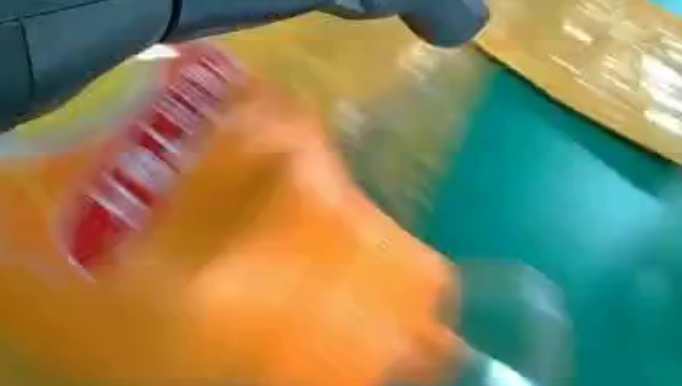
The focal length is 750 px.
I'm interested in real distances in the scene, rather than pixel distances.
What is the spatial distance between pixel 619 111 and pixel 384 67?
0.090m

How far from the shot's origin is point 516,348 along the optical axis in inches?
8.14

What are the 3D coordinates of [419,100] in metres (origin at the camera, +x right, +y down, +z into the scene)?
(0.024, -0.029, 0.246)

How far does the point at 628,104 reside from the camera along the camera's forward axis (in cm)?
28.2

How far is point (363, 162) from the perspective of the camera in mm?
223

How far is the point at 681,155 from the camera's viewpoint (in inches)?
10.88

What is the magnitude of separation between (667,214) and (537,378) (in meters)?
0.088

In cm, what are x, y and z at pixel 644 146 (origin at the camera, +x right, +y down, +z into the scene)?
(10.4, -1.6, 27.3)

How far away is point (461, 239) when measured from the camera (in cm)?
22.2

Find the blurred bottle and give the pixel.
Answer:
(244, 264)

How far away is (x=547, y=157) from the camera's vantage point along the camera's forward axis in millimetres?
255

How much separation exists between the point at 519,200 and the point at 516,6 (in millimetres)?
88

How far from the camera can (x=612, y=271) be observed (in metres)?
0.238

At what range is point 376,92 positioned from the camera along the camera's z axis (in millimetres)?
240

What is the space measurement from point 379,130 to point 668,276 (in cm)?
10.2
